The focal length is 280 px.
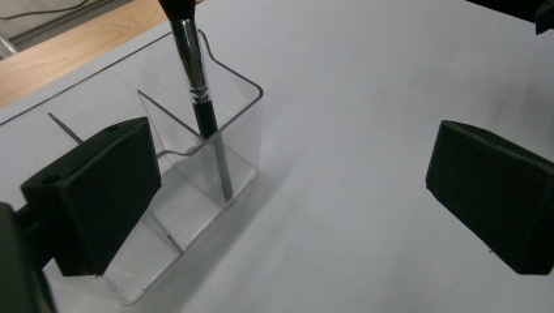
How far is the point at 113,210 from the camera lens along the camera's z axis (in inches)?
2.68

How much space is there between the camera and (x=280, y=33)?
33.3cm

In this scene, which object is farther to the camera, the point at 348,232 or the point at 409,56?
the point at 409,56

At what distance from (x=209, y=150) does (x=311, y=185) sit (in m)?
0.106

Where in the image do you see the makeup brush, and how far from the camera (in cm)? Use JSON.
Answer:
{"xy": [197, 85], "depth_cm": 16.2}

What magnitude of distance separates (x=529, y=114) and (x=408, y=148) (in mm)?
147

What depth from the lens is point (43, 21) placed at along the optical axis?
4.042 ft

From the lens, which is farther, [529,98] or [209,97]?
[529,98]

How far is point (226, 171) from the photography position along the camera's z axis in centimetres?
17.1

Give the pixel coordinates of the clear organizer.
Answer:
(216, 138)

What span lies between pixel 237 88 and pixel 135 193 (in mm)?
103

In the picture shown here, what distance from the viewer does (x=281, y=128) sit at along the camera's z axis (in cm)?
25.3

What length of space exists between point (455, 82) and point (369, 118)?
0.119 m

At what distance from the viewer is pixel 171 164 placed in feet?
0.394

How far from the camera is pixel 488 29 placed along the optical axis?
36.5cm

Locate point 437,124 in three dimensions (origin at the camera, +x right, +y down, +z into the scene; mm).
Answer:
(151, -31, 267)

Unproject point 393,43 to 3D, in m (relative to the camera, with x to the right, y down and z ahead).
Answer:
(0.139, -0.135, 0.335)

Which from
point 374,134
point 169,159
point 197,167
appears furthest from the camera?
point 374,134

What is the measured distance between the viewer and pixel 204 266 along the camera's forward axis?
184 mm
